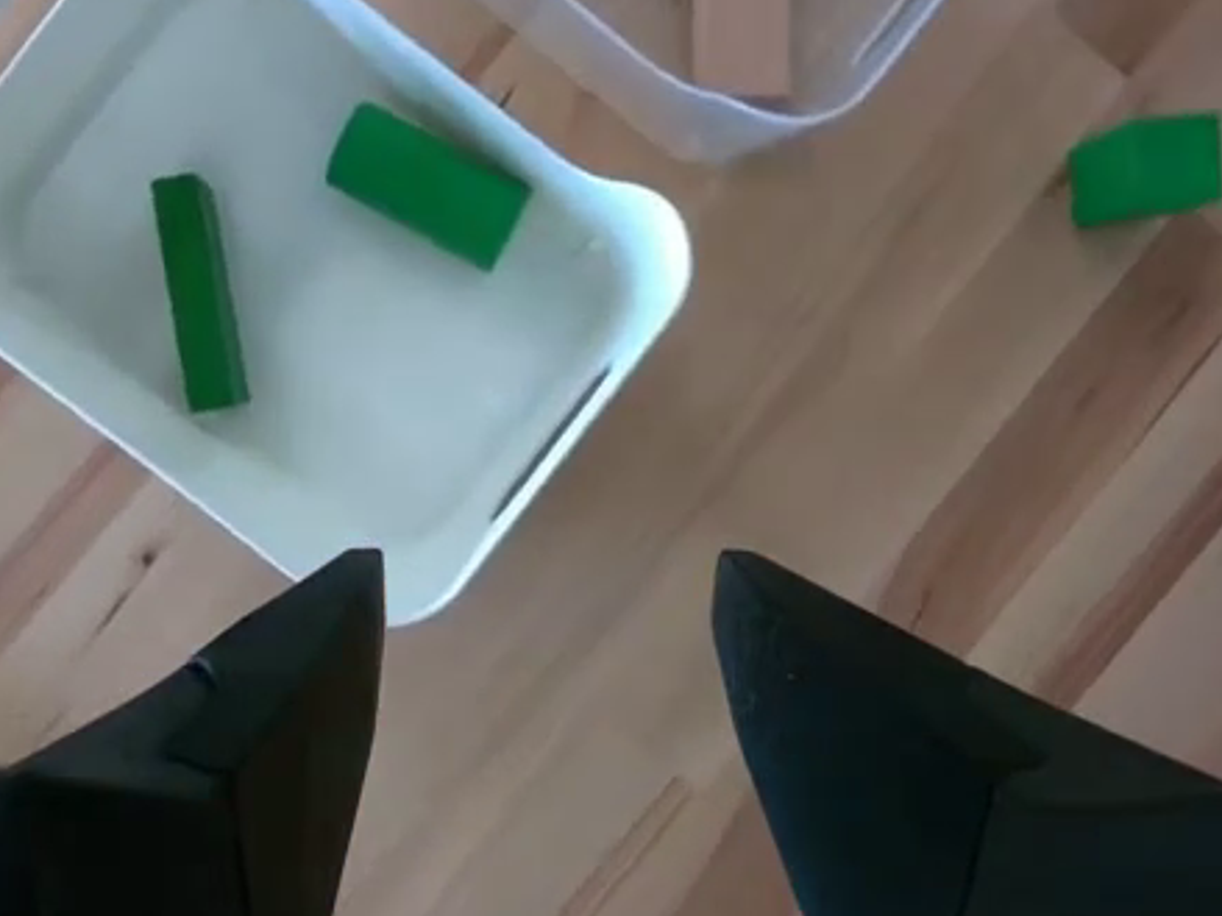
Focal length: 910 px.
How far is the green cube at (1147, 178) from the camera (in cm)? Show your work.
Real size ≈ 3.4 cm
Edges: (1138, 117), (1154, 218)
Apparent size = √((1154 - 1138)² + (218 - 117)²) = 102 px
Depth = focal length × real size / apparent size = 910 × 3.4 / 102 = 30.3 cm
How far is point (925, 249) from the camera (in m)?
0.322
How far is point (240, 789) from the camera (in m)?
0.057
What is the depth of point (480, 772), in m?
0.318
